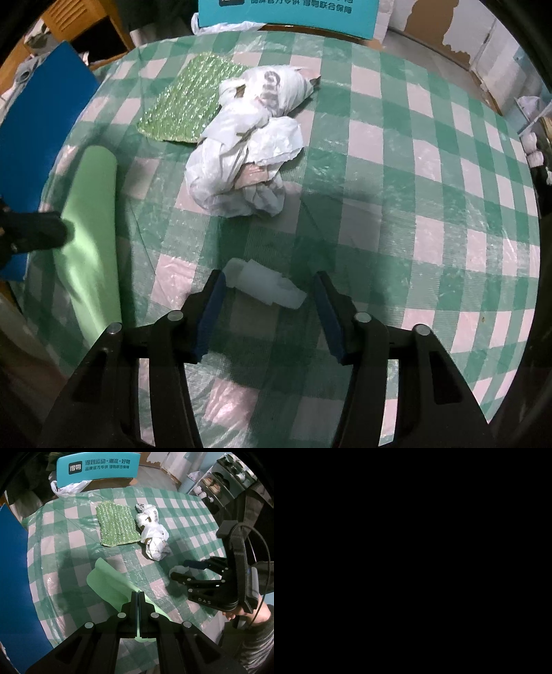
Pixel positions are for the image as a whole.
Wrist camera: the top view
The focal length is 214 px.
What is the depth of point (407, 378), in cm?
4.7
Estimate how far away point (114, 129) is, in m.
0.16
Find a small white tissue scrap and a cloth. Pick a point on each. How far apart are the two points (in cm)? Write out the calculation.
Small white tissue scrap: pixel (265, 284), depth ≈ 12.6 cm
Cloth: pixel (91, 220), depth ≈ 11.2 cm
Gap across the image ≈ 12.8 cm
Depth gap = 12.6 - 11.2 = 1.4 cm
Distance = √(gap across the image² + depth gap²) = √(12.8² + 1.4²) = 12.9 cm
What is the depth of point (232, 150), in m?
0.11
